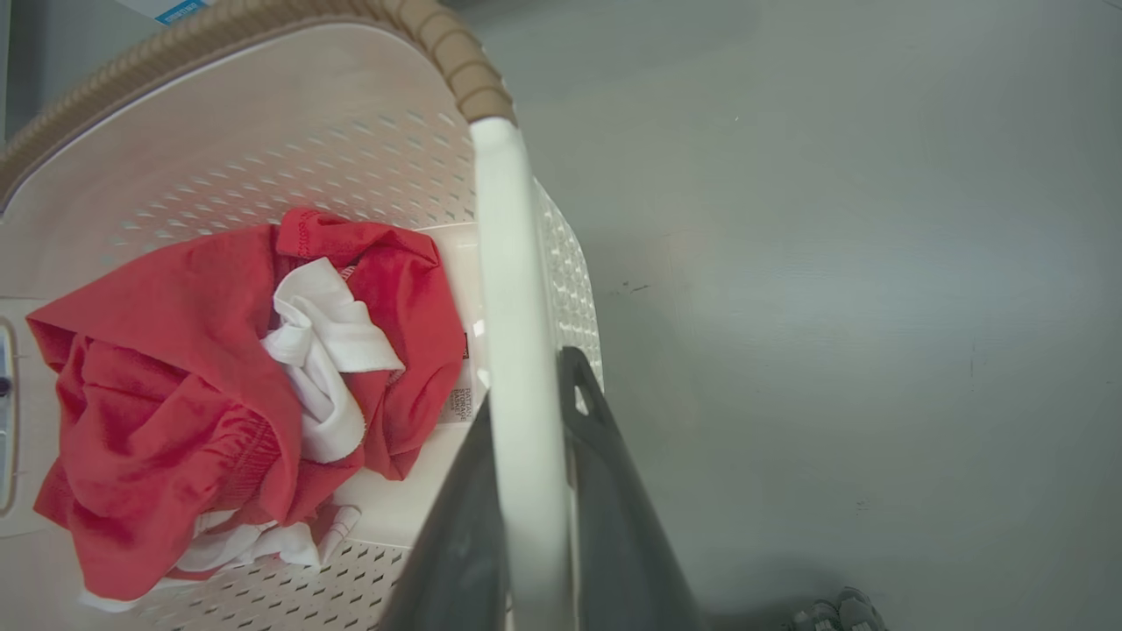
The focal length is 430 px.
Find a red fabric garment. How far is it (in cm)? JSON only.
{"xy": [181, 406], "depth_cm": 16.1}
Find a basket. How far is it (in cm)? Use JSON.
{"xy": [329, 106], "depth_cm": 15.0}
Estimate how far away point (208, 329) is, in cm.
16.8
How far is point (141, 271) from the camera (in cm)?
17.3
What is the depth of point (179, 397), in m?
0.161
